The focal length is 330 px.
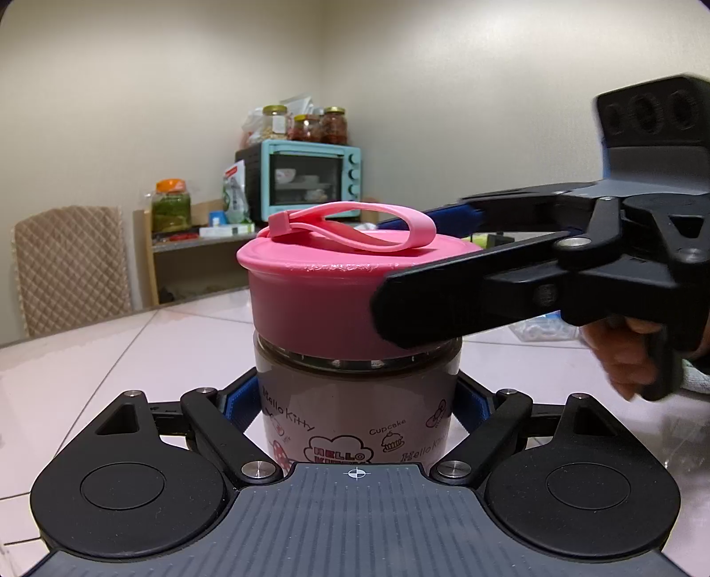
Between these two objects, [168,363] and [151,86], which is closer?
[168,363]

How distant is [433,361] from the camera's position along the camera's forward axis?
0.305 ft

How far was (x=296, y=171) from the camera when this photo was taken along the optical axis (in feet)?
3.840

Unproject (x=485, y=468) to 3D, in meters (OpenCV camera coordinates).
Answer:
(0.029, 0.039, 0.063)

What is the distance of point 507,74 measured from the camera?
0.808 metres

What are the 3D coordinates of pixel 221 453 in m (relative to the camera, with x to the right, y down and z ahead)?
(-0.031, 0.037, 0.066)

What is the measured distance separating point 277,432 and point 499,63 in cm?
117.0

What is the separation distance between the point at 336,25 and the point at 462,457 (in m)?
1.787

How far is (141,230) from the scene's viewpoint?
0.975 m

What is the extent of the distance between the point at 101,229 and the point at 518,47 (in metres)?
1.472

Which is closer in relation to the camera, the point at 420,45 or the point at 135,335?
the point at 135,335

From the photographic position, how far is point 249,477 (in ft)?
0.197

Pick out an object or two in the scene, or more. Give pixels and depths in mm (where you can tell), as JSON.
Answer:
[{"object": "teal toaster oven", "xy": [306, 179], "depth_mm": 1216}, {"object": "pink loop strap", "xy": [355, 226]}, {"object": "pale tiled table", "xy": [132, 355], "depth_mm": 319}, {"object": "wide pink cap", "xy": [310, 302], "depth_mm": 82}, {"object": "glass Hello Kitty bottle", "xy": [355, 412]}, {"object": "padded chair", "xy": [71, 266], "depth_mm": 773}]

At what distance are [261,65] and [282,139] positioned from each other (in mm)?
485

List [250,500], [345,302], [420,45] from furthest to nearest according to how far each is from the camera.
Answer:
[420,45]
[345,302]
[250,500]

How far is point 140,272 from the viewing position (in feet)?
3.308

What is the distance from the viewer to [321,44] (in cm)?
132.7

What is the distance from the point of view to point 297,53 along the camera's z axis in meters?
1.264
